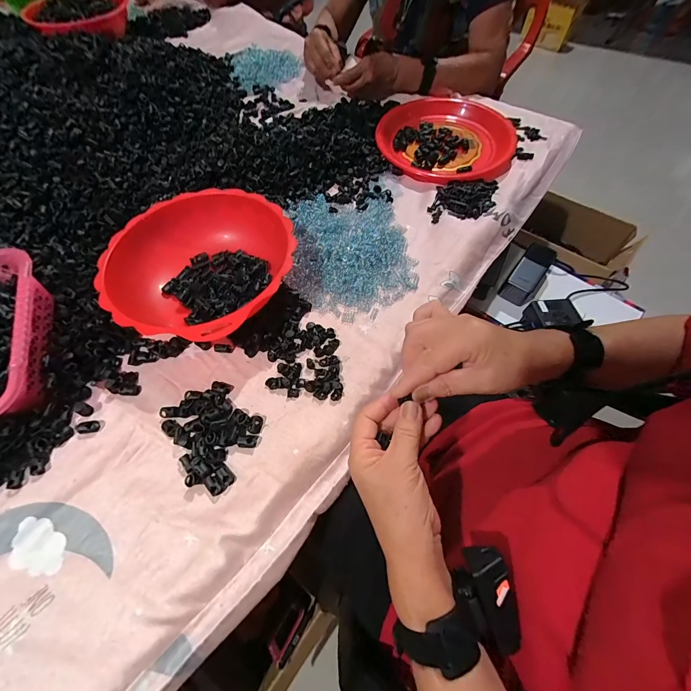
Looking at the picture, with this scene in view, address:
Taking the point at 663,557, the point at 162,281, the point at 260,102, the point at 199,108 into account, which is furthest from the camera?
the point at 260,102

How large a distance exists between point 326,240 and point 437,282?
0.593 ft

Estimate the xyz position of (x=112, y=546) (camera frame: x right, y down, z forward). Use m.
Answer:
(-0.235, 0.203, 0.326)

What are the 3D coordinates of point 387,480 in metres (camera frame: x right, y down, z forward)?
(0.034, 0.109, 0.261)

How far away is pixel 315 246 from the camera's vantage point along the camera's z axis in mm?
491

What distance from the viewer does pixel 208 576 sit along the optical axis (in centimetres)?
31.3

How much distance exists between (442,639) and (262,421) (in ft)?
0.83

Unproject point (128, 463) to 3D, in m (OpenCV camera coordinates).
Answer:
(-0.244, 0.132, 0.361)

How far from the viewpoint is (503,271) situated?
68.3 cm

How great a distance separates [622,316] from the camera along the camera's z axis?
63.9cm

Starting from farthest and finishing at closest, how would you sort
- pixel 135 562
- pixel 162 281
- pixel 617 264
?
pixel 617 264
pixel 162 281
pixel 135 562

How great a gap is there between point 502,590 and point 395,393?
173 millimetres

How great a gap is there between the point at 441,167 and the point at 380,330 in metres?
0.40

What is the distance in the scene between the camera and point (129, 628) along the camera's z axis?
0.29m

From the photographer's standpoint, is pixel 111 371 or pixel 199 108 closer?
pixel 111 371

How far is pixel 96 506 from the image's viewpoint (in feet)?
1.12

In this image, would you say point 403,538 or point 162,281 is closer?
point 403,538

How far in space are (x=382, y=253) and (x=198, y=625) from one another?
485 mm

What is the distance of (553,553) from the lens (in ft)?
0.90

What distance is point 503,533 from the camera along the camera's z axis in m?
0.31

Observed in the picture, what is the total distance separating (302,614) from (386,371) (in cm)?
46.0

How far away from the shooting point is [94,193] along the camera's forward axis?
1.707 feet
